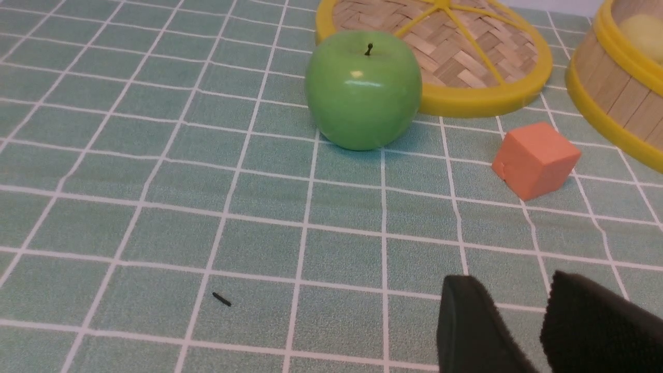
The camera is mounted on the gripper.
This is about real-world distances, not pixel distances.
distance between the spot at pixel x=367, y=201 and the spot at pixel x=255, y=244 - 7.8 cm.
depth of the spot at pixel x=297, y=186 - 30.0 cm.
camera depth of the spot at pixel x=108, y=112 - 32.7 cm.
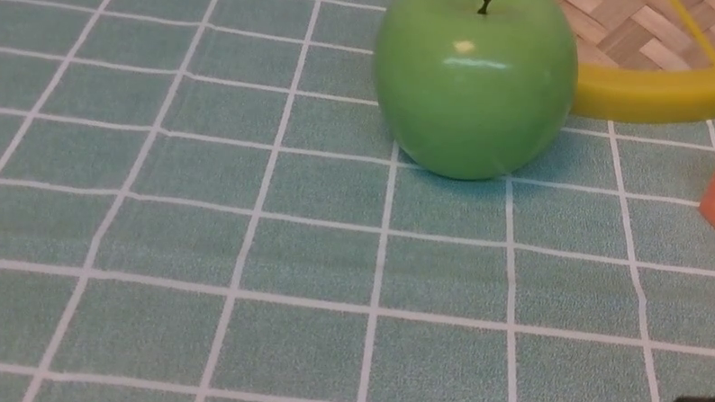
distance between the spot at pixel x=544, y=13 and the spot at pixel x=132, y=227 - 16.7 cm.
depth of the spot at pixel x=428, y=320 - 27.5 cm.
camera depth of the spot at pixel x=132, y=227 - 29.8 cm.
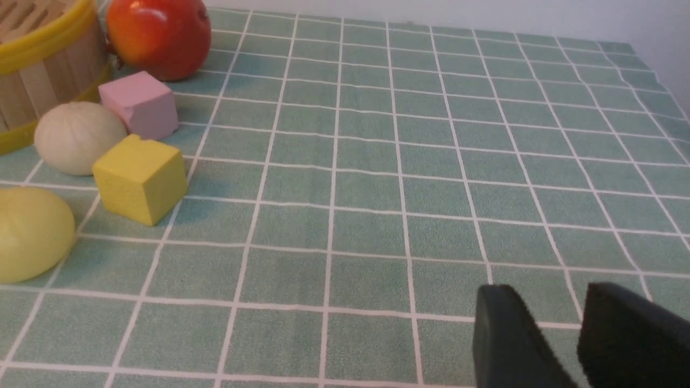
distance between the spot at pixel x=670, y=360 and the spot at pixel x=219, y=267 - 24.4 cm.
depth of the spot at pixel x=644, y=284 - 31.3 cm.
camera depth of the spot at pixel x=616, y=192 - 38.0 cm.
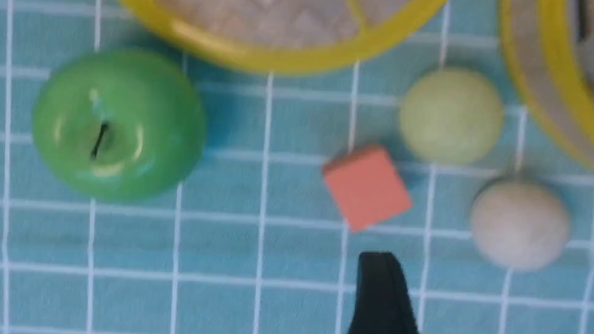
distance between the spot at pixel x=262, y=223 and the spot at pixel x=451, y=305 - 12.0 cm.
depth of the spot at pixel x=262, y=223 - 31.7 cm.
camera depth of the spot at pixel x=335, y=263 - 32.1 cm.
